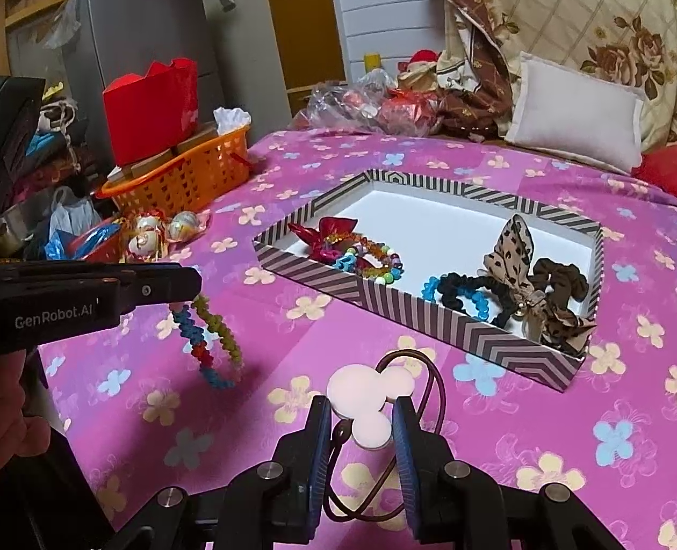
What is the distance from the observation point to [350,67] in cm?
120.4

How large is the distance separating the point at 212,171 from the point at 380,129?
0.539m

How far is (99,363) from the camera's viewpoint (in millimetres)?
294

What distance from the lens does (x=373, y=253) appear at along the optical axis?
346mm

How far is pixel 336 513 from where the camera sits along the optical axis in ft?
0.501

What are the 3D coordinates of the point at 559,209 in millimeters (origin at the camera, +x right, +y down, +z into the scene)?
(253, -86, 321)

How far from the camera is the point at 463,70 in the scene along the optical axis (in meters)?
0.857

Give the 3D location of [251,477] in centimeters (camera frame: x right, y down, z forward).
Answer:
(-2.2, 4.9, 6.8)

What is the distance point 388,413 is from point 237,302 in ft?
0.750

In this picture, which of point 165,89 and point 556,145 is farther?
point 556,145

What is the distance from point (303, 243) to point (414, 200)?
0.168m

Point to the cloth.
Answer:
(513, 425)

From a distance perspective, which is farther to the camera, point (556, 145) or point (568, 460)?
point (556, 145)

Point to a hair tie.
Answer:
(371, 398)

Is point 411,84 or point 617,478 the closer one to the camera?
point 617,478

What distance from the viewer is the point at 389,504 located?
0.501ft

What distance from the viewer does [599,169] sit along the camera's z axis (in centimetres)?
65.4

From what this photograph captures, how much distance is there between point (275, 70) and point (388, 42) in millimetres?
590

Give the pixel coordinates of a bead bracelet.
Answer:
(207, 342)

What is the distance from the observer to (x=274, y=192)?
584 millimetres
